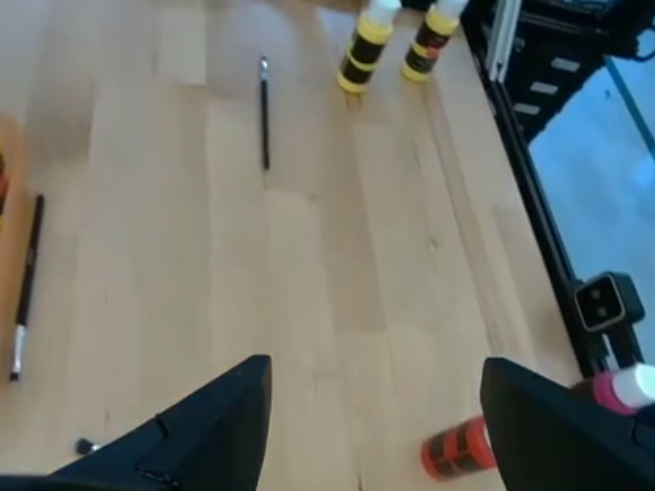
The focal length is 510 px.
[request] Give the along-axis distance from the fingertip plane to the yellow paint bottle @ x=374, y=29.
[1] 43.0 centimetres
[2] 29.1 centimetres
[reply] 1
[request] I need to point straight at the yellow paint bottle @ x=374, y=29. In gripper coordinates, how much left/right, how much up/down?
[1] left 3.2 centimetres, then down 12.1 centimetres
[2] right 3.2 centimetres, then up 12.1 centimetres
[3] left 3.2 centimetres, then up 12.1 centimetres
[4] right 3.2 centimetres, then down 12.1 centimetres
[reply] 2
